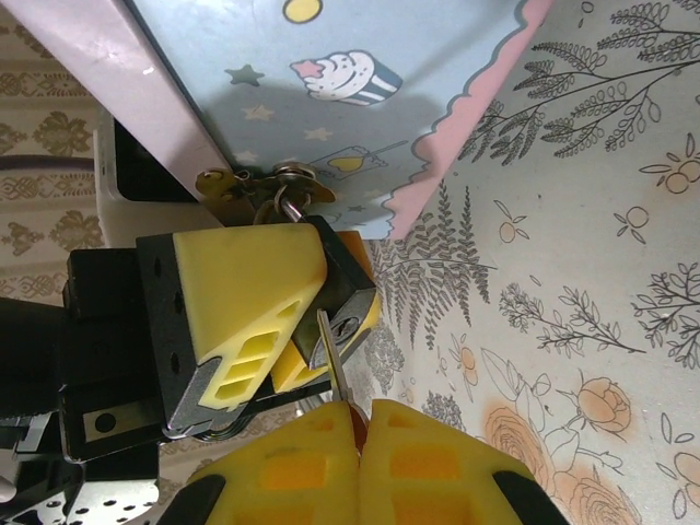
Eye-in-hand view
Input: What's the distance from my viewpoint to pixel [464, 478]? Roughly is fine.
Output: Its depth is about 6 centimetres.
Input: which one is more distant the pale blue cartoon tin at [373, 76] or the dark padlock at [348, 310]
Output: The dark padlock is further away.
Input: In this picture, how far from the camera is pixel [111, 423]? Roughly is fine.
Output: Roughly 14 centimetres from the viewpoint.
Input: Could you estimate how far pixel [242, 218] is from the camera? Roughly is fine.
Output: The depth is 13 centimetres.
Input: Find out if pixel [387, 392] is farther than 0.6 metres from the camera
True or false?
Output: False
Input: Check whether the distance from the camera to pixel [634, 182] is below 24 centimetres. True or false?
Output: True
